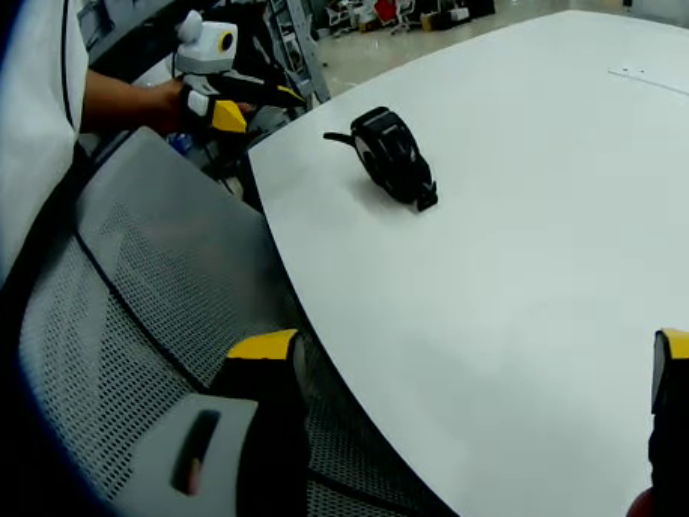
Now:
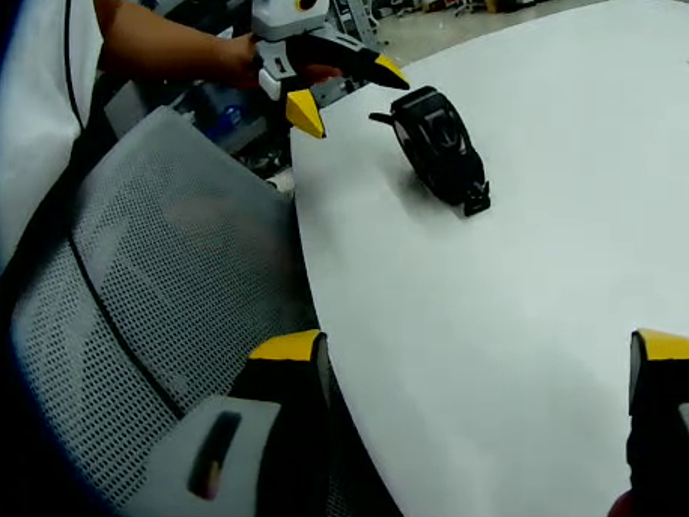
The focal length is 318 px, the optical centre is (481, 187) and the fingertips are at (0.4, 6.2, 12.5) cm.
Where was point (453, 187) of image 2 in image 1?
[408, 189]
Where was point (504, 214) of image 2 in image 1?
[454, 213]
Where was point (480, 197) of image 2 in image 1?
[430, 195]
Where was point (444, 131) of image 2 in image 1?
[398, 142]
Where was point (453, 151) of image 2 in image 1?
[405, 158]
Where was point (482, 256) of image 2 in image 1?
[437, 251]
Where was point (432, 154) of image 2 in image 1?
[389, 162]
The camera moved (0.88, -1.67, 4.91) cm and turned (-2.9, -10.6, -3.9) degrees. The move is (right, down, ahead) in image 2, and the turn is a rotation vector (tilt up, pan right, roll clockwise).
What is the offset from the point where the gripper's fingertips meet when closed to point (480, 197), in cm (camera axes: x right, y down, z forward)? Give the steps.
In image 1: (430, 195)
Lens distortion: small
With the camera's turn undone = (430, 195) rotated by (2.9, 10.6, 3.9) degrees = (489, 177)
Disparity in y = 177 − 197 = -20 px
Pixels from centre = 177 − 187 = -10 px
Depth = (focal length × move down − pixels from centre × move ahead) ÷ disparity = (318 × (-1.67) − (-10) × 4.91) ÷ (-20) = (-531.06 − (-49.1)) ÷ (-20) = -481.96 ÷ (-20) = 24.1 cm
Right of the camera = (x − centre x) × depth ÷ focal length = (480 − 481) × 24.1 ÷ 318 = -0.1 cm
Down from the camera = (y − centre y) × depth ÷ focal length = (197 − 187) × 24.1 ÷ 318 = 0.8 cm
Offset = (right, down, depth) − fingertips = (-0.1, 0.8, 24.1) − (0.4, 6.2, 12.5) = (-0.5, -5.4, 11.6) cm
Between the fingers? no
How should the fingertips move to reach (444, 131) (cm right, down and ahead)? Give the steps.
In image 1: (398, 142)
Lens distortion: too large to triangulate
Depth ≈ 23.3 cm
Right of the camera = (x − centre x) × depth ÷ focal length = (444 − 481) × 23.3 ÷ 318 = -2.7 cm
Down from the camera = (y − centre y) × depth ÷ focal length = (131 − 187) × 23.3 ÷ 318 = -4.1 cm
Offset = (right, down, depth) − fingertips = (-2.7, -4.1, 23.3) − (0.4, 6.2, 12.5) = (-3.1, -10.3, 10.8) cm
Between the fingers? no
